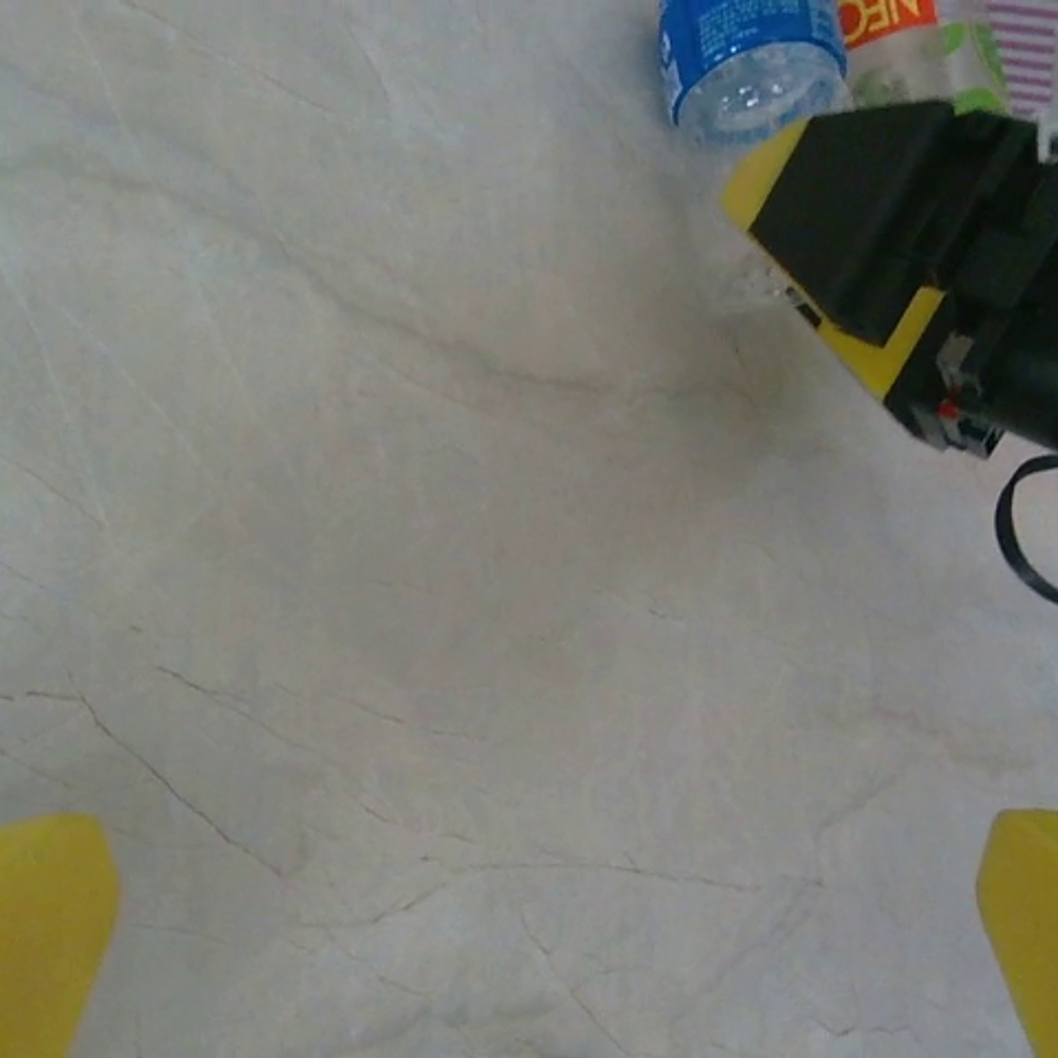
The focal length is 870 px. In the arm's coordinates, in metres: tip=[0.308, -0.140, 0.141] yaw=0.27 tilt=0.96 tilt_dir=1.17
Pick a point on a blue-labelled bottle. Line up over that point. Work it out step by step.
Blue-labelled bottle: at (746, 62)
Where the gripper would land: (159, 805)
Gap right in the image ≈ 0.154 m
Gap up in the image ≈ 0.242 m
Image right, in the arm's axes = (cos(yaw), sin(yaw)) = (cos(0.27), sin(0.27)) = (0.964, 0.267)
Image up, in the arm's axes = (-sin(yaw), cos(yaw)) = (-0.267, 0.964)
Move = gap right × image right + gap up × image up = 0.154 × (0.964, 0.267) + 0.242 × (-0.267, 0.964) = (0.084, 0.274) m
Goal = tip + move = (0.308, -0.140) + (0.084, 0.274) = (0.392, 0.134) m
Length of the move = √(0.084² + 0.274²) = 0.287 m
Lined up before the move (within 0.02 m)? 0.287 ≥ 0.02, so no
